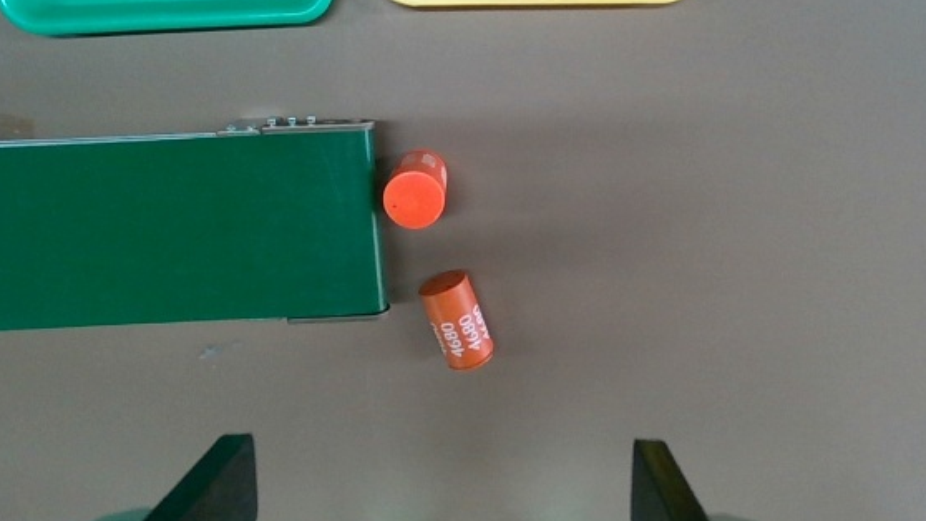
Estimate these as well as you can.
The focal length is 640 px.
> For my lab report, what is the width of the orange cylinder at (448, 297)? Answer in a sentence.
Width-wise, the orange cylinder at (448, 297) comes in at 44 mm.
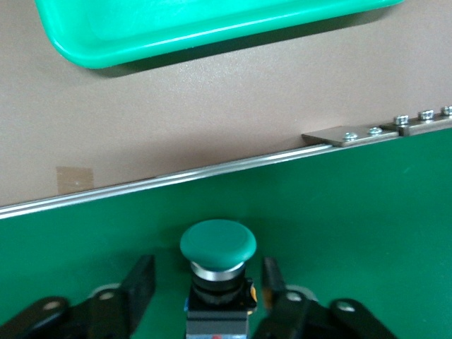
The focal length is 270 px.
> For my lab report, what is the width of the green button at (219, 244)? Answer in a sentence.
Width-wise, the green button at (219, 244) comes in at 38 mm.
